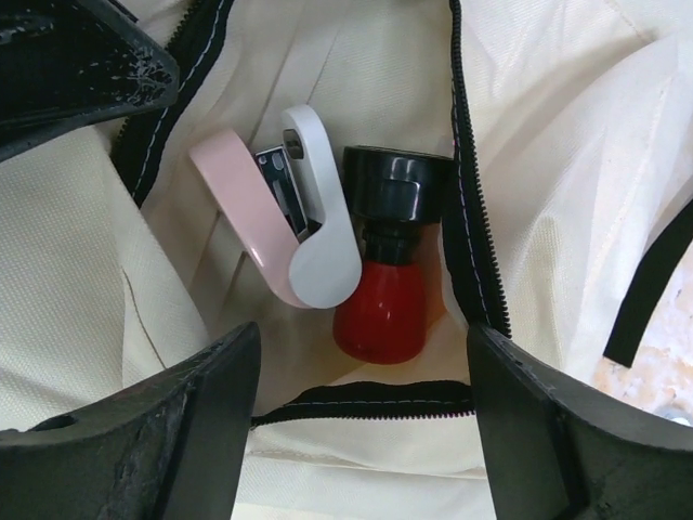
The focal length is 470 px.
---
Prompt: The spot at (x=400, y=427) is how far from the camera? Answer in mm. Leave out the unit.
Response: 184

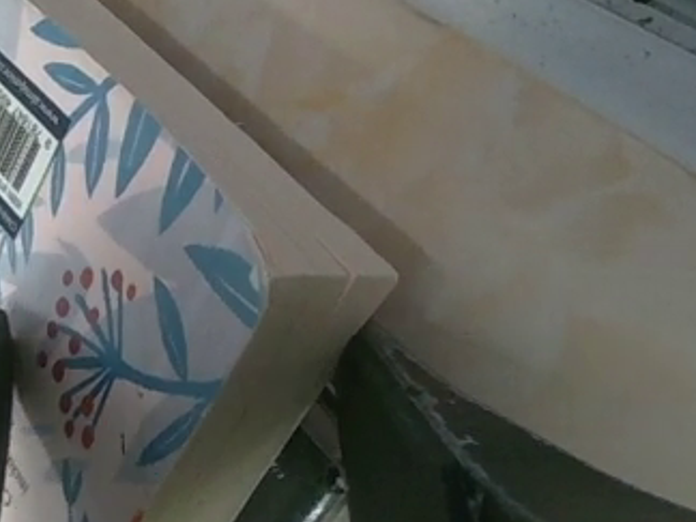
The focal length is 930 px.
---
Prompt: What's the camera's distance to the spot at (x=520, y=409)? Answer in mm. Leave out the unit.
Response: 146

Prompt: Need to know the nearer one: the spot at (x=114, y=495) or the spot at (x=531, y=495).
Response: spot at (x=531, y=495)

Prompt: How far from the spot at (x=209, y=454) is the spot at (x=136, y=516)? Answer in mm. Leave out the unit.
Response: 13

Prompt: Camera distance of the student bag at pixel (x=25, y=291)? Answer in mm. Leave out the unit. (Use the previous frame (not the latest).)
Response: 147

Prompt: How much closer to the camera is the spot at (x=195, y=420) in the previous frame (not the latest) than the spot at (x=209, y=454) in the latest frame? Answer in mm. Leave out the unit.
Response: 35

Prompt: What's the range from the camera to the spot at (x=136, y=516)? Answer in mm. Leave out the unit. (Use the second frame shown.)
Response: 124

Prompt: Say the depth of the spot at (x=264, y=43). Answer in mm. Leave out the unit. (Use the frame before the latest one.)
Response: 157

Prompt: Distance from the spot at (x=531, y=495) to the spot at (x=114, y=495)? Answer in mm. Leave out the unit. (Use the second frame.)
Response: 64

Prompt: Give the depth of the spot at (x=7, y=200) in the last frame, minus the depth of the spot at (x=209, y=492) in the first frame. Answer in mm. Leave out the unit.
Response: 37

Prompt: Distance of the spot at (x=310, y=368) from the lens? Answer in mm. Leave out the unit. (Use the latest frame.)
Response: 139

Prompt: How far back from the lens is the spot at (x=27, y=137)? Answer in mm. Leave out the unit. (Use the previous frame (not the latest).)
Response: 104

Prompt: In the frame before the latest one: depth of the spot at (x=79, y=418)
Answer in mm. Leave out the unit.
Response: 77

